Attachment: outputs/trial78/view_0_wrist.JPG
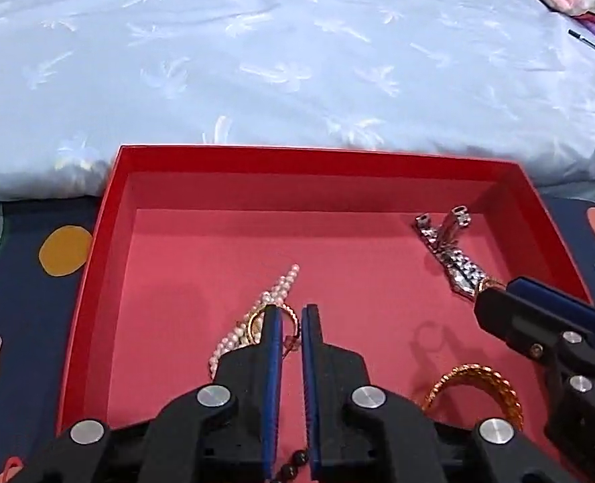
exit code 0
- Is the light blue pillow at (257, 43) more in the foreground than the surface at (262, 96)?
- No
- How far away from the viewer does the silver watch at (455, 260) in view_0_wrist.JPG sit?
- About 232 mm
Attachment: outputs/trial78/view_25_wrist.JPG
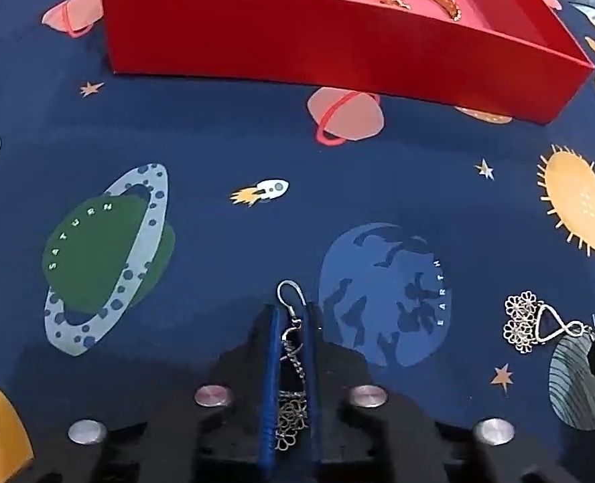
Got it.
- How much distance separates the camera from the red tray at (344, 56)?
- About 164 mm
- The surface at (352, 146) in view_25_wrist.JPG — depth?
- About 168 mm
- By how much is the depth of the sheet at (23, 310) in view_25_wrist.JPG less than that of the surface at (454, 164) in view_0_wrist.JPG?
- 115 mm
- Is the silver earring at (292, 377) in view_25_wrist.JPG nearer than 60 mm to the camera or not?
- No
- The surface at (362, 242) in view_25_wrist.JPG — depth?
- About 150 mm
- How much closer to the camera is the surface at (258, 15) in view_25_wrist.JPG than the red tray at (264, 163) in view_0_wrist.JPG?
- 73 mm
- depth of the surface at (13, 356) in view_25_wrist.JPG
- About 107 mm
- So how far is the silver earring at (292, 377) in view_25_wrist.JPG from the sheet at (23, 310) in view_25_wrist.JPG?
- About 92 mm
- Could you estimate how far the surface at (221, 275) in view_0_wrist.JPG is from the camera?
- About 214 mm
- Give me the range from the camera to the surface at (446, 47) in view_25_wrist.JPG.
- About 158 mm
